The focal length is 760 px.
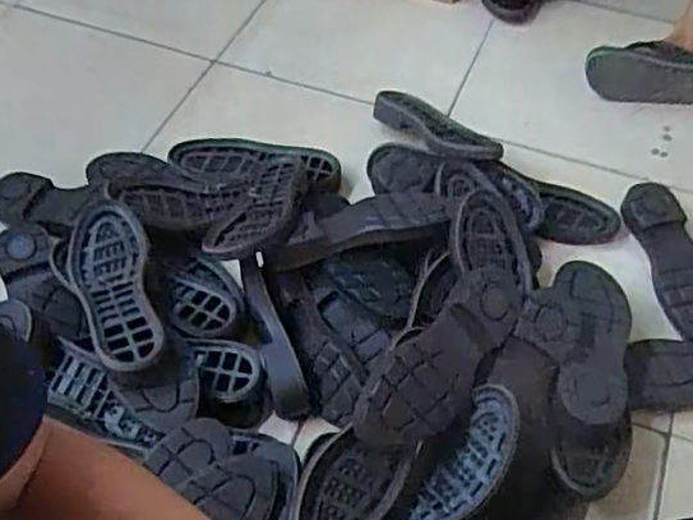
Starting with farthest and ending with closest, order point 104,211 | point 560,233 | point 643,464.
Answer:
point 560,233
point 104,211
point 643,464

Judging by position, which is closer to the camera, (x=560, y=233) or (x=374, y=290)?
(x=374, y=290)

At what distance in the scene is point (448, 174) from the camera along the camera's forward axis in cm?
105.8

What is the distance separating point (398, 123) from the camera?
117.6cm

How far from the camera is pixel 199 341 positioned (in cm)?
89.9

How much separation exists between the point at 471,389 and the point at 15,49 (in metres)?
1.058

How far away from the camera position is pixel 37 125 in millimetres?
1288

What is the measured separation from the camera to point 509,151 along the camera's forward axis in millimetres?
1140

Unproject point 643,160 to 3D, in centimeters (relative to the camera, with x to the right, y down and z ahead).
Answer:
(46.0, -15.4, 117.2)

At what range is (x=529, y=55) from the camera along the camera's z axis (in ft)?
4.097

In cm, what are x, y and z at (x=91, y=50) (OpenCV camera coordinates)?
(-44.2, -36.3, 133.8)

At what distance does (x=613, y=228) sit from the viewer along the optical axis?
105.8 cm

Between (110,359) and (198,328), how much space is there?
145 mm

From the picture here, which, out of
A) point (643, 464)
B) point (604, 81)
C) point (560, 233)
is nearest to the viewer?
point (643, 464)

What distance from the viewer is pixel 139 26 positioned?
4.824ft

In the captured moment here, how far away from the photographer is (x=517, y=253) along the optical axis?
0.893 meters

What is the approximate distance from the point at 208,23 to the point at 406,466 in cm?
93.6

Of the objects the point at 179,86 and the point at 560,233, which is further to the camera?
the point at 179,86

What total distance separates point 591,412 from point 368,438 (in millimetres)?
244

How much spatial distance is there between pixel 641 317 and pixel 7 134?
1053 mm

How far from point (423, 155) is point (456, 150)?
0.048m

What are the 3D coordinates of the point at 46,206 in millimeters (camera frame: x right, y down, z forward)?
(-424, -75, 1087)

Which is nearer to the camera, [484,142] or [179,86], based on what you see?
[484,142]
